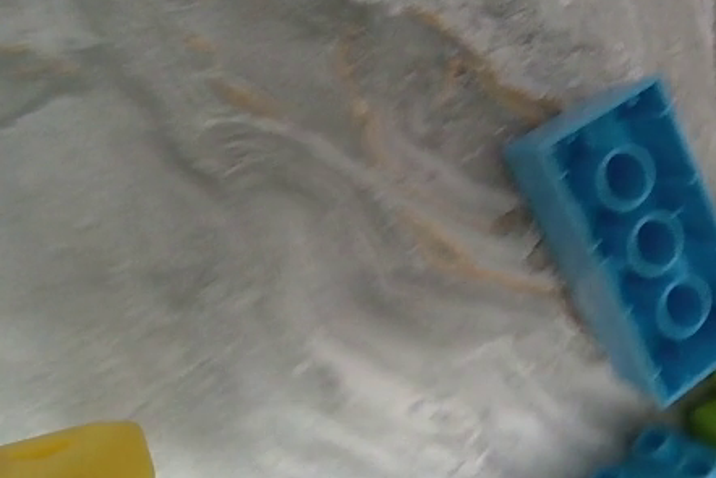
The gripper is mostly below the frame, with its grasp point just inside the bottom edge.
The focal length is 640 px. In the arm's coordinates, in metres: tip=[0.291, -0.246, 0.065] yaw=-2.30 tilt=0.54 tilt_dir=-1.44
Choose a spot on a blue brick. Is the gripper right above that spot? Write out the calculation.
Blue brick: at (642, 243)
Going straight down, the gripper lands at: (380, 369)
Gap right in the picture ≈ 0.053 m
Gap up in the picture ≈ 0.027 m
Picture right, in the arm's axes = (cos(yaw), sin(yaw)) = (cos(-2.30), sin(-2.30)) = (-0.666, -0.746)
Picture up, in the arm's axes = (-sin(yaw), cos(yaw)) = (0.746, -0.666)
Move = gap right × picture right + gap up × picture up = 0.053 × (-0.666, -0.746) + 0.027 × (0.746, -0.666) = (-0.015, -0.058) m
Target = tip + move = (0.291, -0.246) + (-0.015, -0.058) = (0.276, -0.304) m
Length of the move = √((-0.015)² + (-0.058)²) = 0.060 m
Lined up (within 0.02 m)? 0.060 ≥ 0.02, so no
